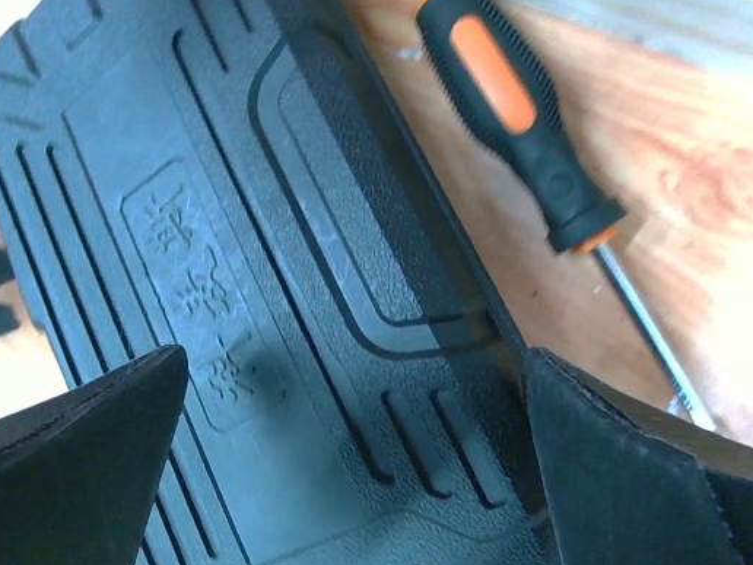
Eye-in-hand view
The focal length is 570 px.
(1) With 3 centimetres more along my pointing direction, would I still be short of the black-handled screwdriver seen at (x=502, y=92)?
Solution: Yes
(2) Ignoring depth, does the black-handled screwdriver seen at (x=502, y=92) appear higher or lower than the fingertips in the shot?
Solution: Higher
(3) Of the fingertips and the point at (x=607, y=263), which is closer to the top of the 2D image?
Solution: The point at (x=607, y=263)
